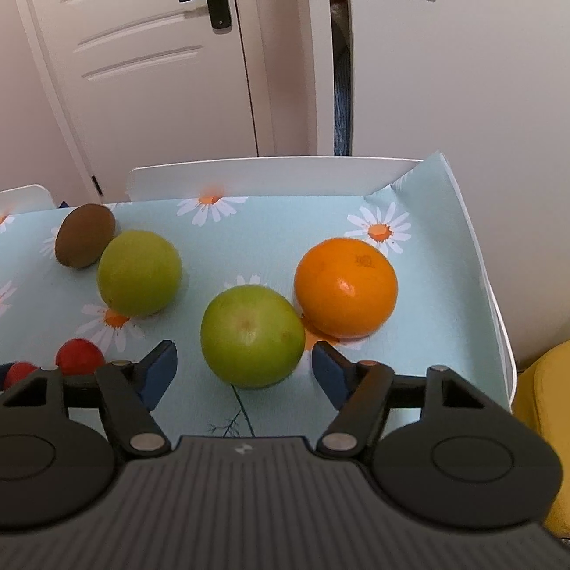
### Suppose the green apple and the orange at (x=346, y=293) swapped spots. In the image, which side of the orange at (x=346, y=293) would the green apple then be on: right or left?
right

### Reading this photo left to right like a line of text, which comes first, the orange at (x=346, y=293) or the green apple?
the green apple

